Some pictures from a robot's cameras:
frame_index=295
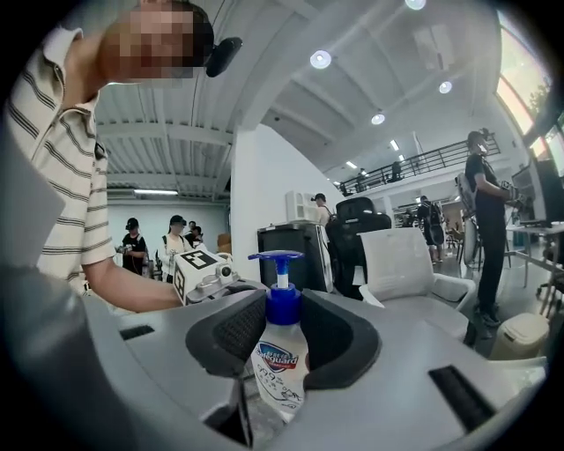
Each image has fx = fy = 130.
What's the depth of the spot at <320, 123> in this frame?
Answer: About 5.0 m
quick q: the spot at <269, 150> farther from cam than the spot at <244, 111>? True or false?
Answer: True
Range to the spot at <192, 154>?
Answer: About 2.1 m
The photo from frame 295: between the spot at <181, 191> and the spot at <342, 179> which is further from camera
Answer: The spot at <342, 179>
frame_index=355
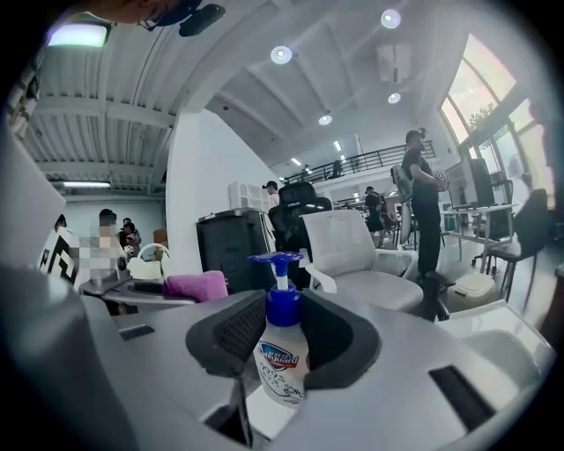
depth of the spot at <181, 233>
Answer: About 1.0 m
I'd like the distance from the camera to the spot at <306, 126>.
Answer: About 5.5 m
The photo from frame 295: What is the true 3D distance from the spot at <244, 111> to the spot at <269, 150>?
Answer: About 1.5 m
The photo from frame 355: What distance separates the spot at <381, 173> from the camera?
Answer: About 4.4 m
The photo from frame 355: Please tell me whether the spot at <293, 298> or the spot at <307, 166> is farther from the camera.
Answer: The spot at <307, 166>
